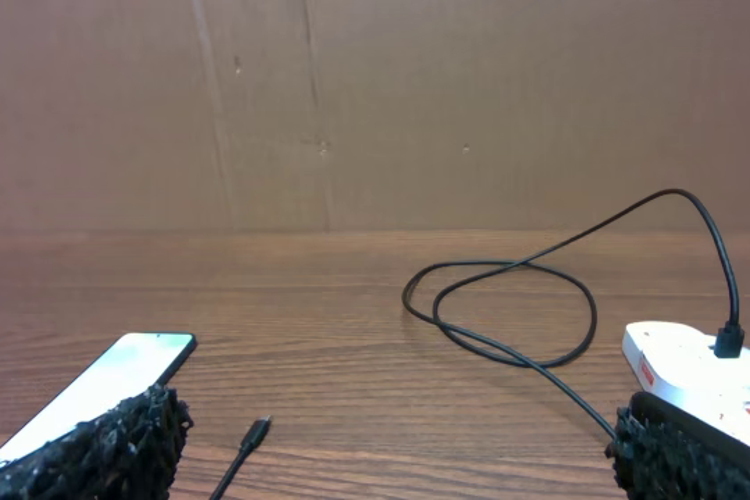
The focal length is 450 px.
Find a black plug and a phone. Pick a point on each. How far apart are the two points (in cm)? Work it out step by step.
Black plug: pixel (731, 338), depth ≈ 28.7 cm
Phone: pixel (140, 361), depth ≈ 38.7 cm
Gap across the image ≈ 44.1 cm
Depth gap = 38.7 - 28.7 = 10.0 cm
Total distance = √(gap across the image² + depth gap²) = √(44.1² + 10.0²) = 45.2 cm
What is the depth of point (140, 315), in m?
0.466
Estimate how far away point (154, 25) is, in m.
0.552
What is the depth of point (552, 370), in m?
0.361
